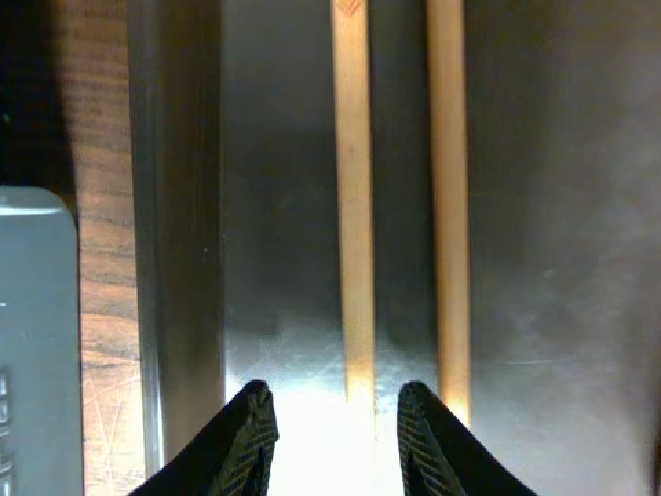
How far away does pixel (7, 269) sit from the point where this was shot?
It's 0.090 m away.

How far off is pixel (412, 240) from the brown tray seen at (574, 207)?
About 0.038 m.

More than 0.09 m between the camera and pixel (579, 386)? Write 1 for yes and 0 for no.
1

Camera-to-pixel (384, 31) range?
Maybe 0.098 m.

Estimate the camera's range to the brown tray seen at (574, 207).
0.103 m from the camera.

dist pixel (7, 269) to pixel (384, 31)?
Straight line: 0.094 m.

